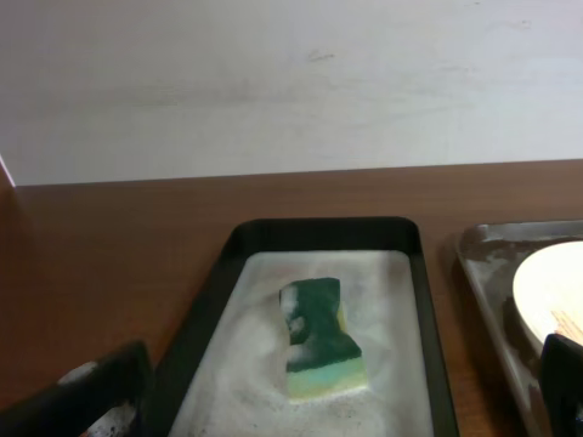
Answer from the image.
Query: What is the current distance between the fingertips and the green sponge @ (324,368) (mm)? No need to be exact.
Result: 183 mm
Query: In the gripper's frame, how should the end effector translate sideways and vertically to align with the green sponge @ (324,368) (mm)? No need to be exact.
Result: 15 mm left, 135 mm down
